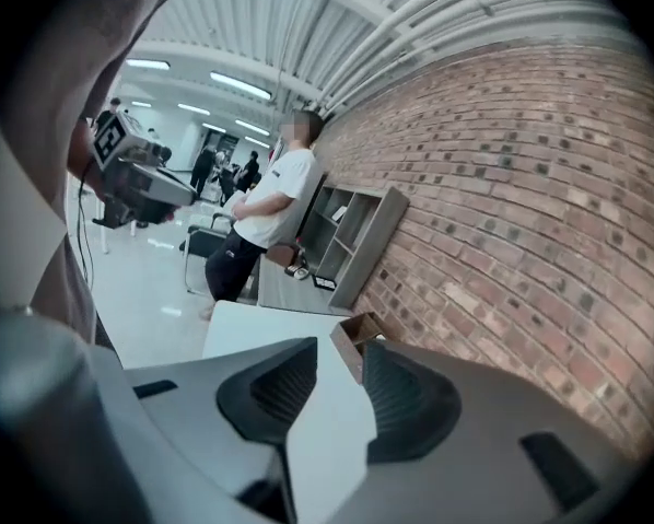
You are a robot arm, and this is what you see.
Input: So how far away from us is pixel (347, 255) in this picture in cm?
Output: About 99 cm.
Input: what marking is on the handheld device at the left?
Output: It has a square black and white marker, like a blocky printed code.
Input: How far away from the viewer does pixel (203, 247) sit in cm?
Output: About 115 cm.
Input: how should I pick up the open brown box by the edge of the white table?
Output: Pinch one of its thin side walls from above and lift it level so nothing inside tips out.
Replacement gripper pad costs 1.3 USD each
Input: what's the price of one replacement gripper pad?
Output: 1.3 USD
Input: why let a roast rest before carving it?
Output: Resting lets the juices settle so less runs out when you cut it.
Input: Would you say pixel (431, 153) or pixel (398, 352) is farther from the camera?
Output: Pixel (431, 153).
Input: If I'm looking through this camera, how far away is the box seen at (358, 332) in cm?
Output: About 59 cm.
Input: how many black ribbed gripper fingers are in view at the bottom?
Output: two fingers
